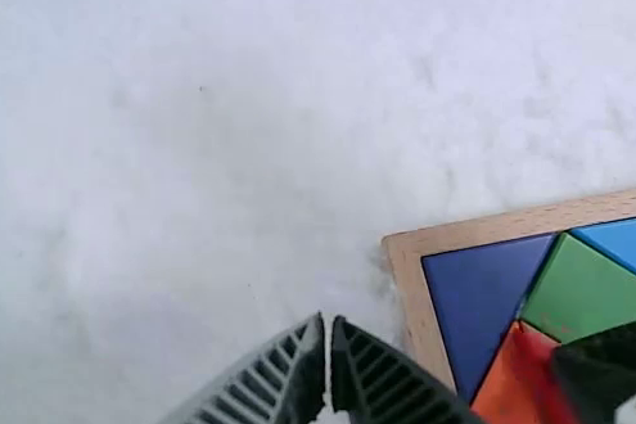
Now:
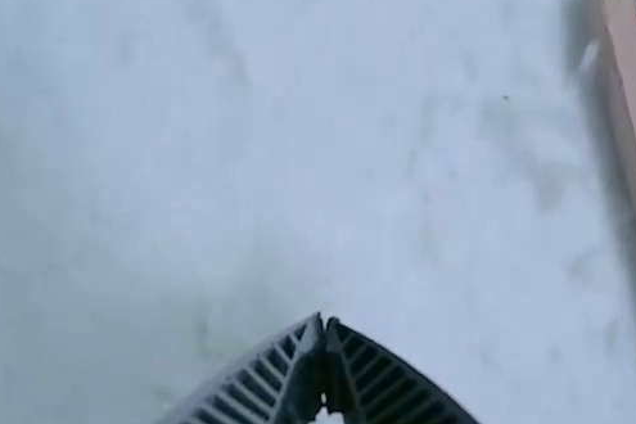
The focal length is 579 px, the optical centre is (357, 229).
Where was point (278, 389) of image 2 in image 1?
on the gripper
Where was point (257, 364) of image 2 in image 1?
on the gripper
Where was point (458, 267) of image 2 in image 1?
out of view
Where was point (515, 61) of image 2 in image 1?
[327, 310]
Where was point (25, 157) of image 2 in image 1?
out of view
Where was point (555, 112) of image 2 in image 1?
hidden
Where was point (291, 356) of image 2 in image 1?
on the gripper
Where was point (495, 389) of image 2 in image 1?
out of view
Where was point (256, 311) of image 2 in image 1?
out of view
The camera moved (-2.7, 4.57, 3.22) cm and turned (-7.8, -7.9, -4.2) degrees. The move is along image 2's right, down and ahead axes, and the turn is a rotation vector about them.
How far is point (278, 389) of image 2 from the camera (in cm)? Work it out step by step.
In image 1: it moves with the camera, so can't triangulate
Depth ≈ 10.7 cm
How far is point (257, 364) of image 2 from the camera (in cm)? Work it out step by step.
In image 1: it moves with the camera, so can't triangulate
Depth ≈ 11.0 cm
